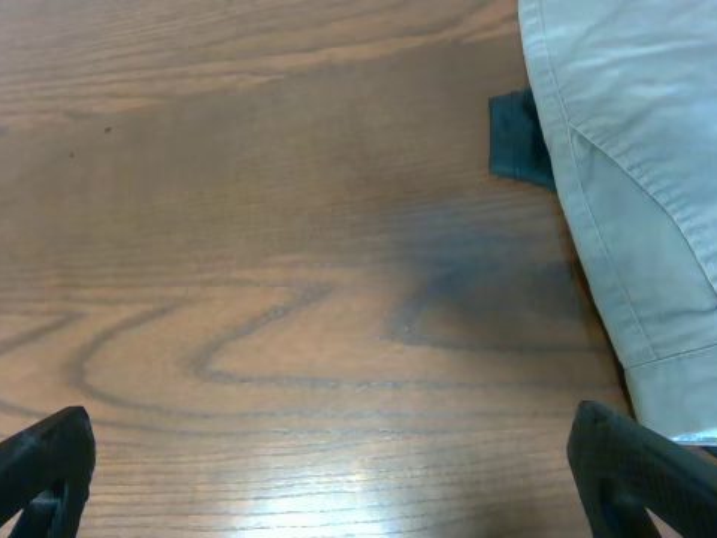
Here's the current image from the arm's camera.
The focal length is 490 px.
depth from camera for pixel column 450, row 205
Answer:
The depth is 329 millimeters.
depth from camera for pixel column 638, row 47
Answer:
The depth is 312 millimeters.
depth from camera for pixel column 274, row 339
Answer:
The depth is 320 millimeters.
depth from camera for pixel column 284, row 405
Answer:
The depth is 306 millimeters.
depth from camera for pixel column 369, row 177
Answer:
The depth is 345 millimeters.
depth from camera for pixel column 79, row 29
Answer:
The depth is 443 millimeters.
